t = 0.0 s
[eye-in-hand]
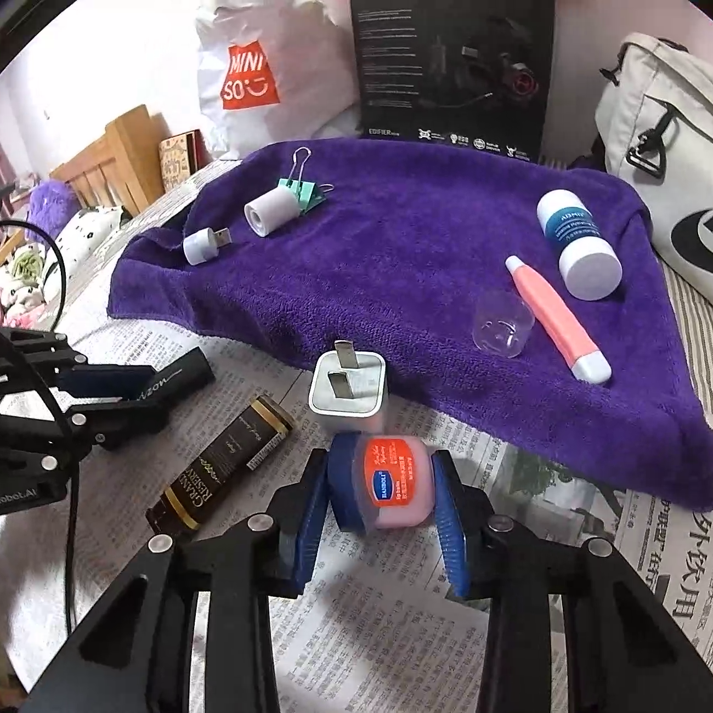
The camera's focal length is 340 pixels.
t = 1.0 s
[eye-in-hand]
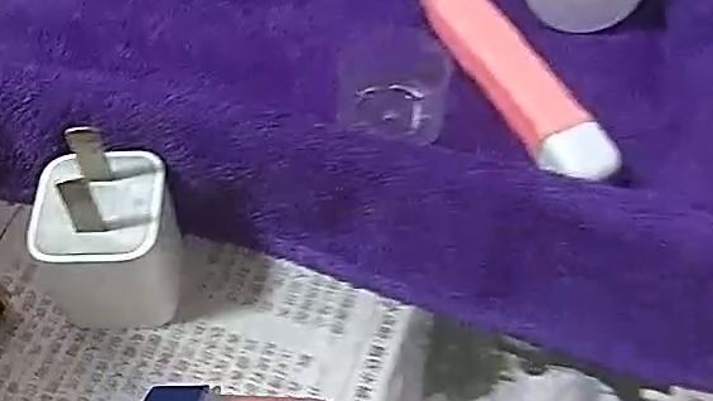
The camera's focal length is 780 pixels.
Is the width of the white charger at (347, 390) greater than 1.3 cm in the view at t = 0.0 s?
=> yes
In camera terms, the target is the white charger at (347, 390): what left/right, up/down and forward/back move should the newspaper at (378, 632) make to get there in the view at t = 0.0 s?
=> left by 1.1 cm, up by 8.4 cm, forward by 2.5 cm
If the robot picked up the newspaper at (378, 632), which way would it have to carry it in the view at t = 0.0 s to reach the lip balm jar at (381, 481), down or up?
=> up
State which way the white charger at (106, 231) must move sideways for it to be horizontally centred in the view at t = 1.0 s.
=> right
